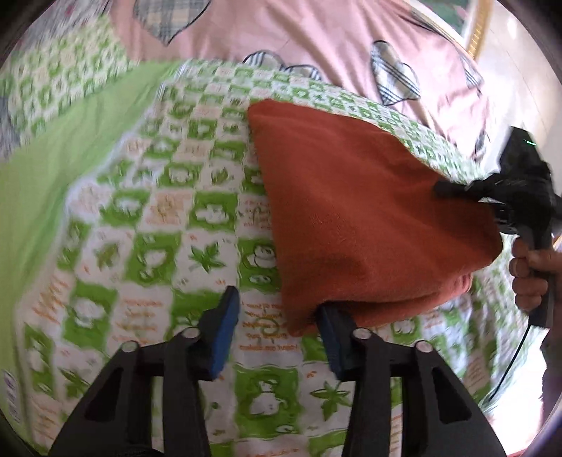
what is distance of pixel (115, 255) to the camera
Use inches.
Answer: 5.0 inches.
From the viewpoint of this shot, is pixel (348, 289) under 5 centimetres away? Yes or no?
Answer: No.
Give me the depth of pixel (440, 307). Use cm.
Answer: 17.1 centimetres.
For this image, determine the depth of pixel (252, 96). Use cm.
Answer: 33.0 centimetres.
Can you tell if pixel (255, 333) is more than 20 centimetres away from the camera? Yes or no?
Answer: No.
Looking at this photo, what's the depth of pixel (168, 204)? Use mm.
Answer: 172 millimetres.
